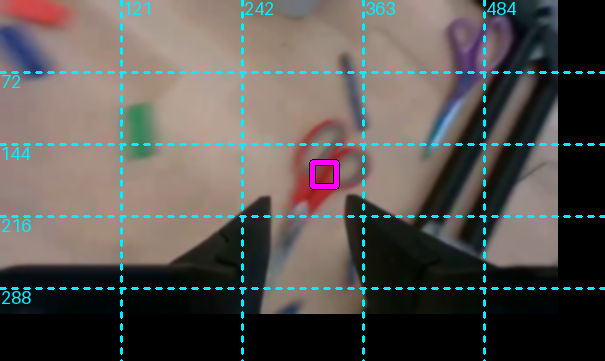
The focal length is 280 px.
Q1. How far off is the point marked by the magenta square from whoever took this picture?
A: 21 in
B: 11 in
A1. B

